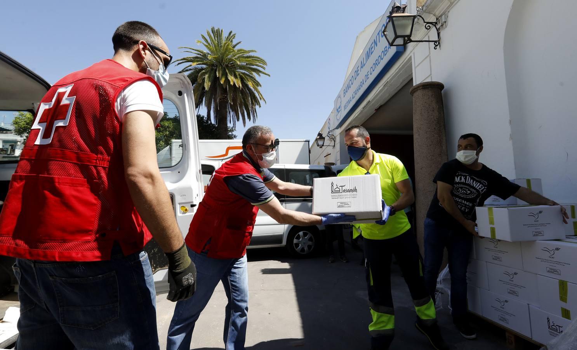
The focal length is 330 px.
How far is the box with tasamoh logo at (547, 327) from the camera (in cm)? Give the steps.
Edge pixels: (528, 307), (570, 323)
Physical size ~ 32.8 cm
Apparent size = sqrt((570 - 528)**2 + (323 - 307)**2) = 45 px
Depth = focal length * physical size / apparent size = 330 * 32.8 / 45 = 240.5 cm
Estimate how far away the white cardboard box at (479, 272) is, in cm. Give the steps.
Edge pixels: (478, 259), (478, 287)
Physical size ~ 26.2 cm
Apparent size = 287 - 259 = 28 px
Depth = focal length * physical size / apparent size = 330 * 26.2 / 28 = 308.8 cm
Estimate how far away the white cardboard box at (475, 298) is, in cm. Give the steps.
Edge pixels: (473, 285), (475, 314)
Physical size ~ 27.1 cm
Apparent size = sqrt((475 - 473)**2 + (314 - 285)**2) = 29 px
Depth = focal length * physical size / apparent size = 330 * 27.1 / 29 = 308.4 cm
